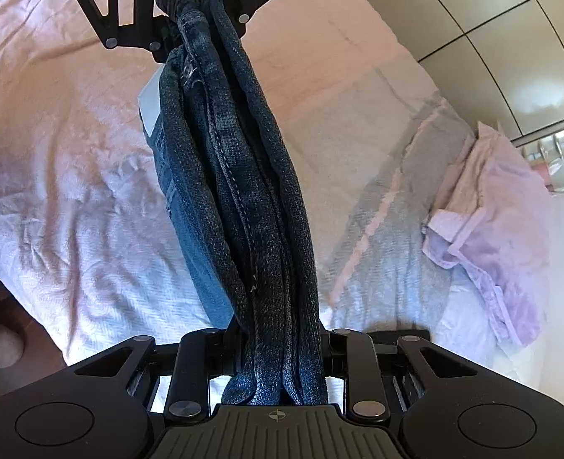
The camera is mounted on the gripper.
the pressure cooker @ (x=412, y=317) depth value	not in frame
the surface at (x=347, y=80) observed depth	0.767 meters
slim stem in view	no
